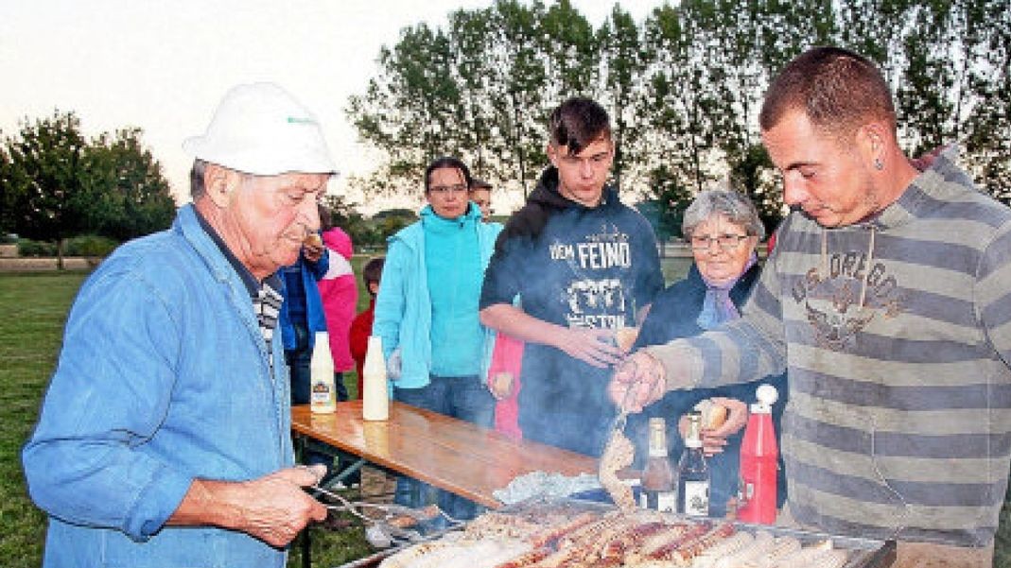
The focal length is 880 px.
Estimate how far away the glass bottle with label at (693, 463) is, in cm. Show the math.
Opposite edges: (694, 411), (694, 516)
Actual size: about 36.8 cm
Size in the image = 516 - 411 = 105 px
Depth = focal length * actual size / size in the image = 880 * 36.8 / 105 = 308.4 cm
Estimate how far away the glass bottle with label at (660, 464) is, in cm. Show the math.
Opposite edges: (659, 417), (658, 511)
Actual size: about 35.0 cm
Size in the image = sqrt((659 - 658)^2 + (511 - 417)^2) = 94 px
Depth = focal length * actual size / size in the image = 880 * 35.0 / 94 = 327.7 cm
